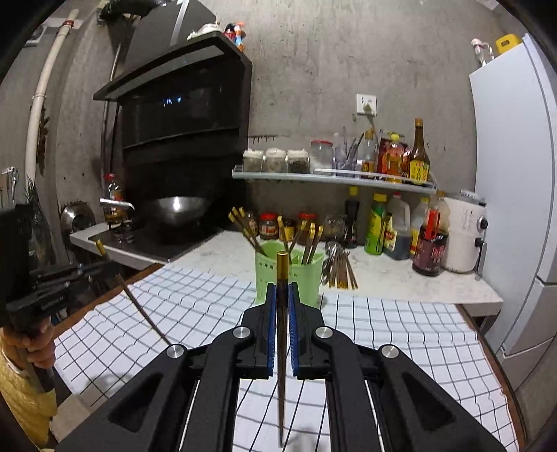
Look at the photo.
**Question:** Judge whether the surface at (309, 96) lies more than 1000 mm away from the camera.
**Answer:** Nope

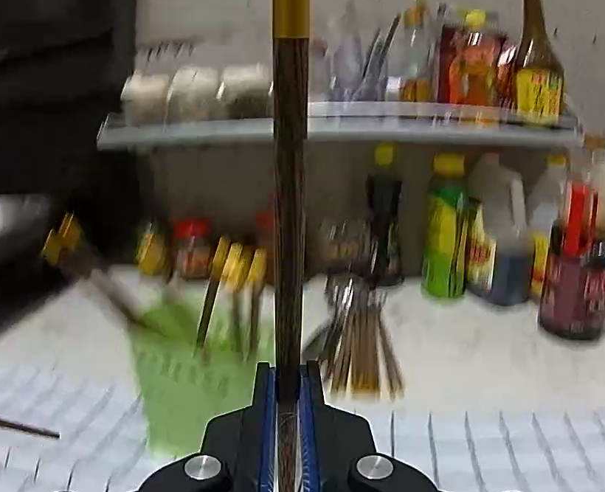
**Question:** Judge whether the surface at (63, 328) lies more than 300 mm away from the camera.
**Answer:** Yep

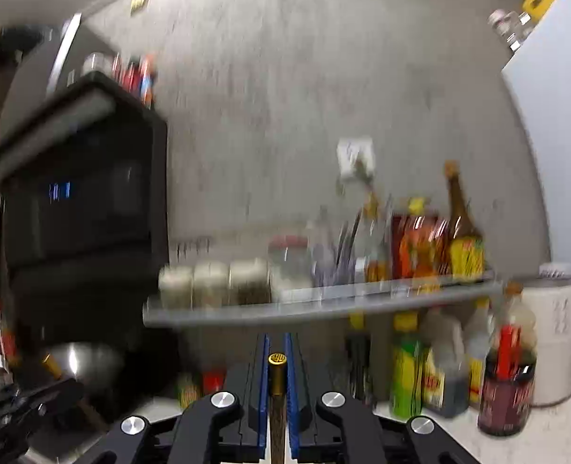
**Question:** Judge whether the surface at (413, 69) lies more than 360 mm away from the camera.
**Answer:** Yep

